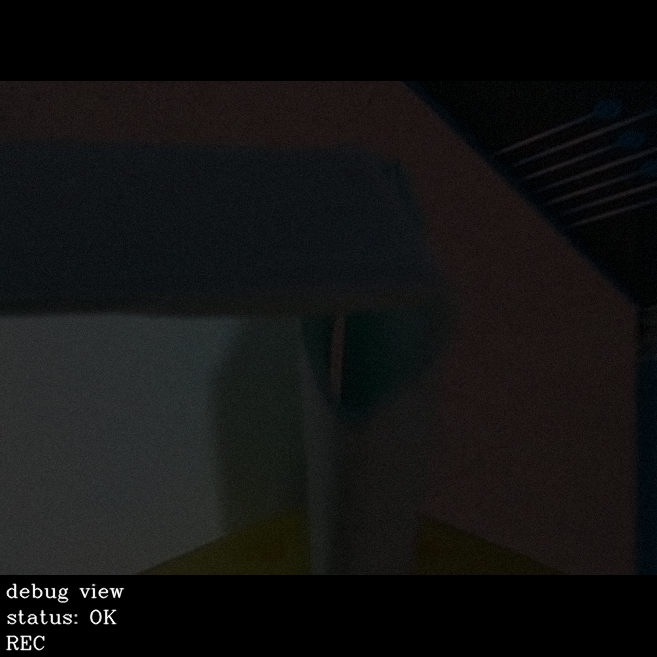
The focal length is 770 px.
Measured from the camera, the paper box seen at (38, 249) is 5.2 cm away.
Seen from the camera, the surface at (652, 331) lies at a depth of 73.1 cm.
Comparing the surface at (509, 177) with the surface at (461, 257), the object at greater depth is the surface at (509, 177).
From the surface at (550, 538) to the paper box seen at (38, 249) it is 52.8 cm.
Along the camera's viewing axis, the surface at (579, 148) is 56.6 cm out.
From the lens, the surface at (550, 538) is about 52.9 cm away.
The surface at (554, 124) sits 55.0 cm from the camera.
